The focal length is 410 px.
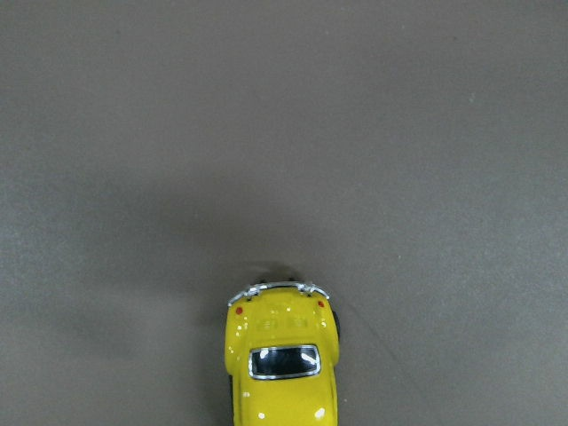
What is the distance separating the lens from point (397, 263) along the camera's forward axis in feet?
0.61

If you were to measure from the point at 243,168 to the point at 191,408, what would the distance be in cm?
11.7

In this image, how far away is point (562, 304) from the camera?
19.7cm

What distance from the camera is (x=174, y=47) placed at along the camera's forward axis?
164mm

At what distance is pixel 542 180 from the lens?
18.5 centimetres

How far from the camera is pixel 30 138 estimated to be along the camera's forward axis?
167 millimetres

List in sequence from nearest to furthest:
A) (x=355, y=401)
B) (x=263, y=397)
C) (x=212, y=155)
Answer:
1. (x=263, y=397)
2. (x=212, y=155)
3. (x=355, y=401)

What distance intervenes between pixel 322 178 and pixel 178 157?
2.43 inches

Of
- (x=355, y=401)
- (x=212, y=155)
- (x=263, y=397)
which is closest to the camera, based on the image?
(x=263, y=397)

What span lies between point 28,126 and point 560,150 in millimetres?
228

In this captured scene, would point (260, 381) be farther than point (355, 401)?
No

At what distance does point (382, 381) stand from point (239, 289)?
8.3 centimetres

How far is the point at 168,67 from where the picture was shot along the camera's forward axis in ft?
0.54

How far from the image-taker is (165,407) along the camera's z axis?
7.61 inches

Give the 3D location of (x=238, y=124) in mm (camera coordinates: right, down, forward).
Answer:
(-19, -36, 171)

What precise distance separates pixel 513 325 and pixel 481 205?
2.48 inches

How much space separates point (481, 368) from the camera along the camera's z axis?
20.1 centimetres

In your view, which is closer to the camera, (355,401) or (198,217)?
(198,217)

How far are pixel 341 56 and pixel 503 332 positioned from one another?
5.93 inches

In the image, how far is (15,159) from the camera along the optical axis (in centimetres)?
16.8

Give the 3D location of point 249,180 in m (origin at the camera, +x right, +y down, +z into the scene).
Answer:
(-0.015, -0.013, 0.176)

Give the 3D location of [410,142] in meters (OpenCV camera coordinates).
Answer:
(0.055, -0.030, 0.177)

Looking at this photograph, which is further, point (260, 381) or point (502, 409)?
point (502, 409)
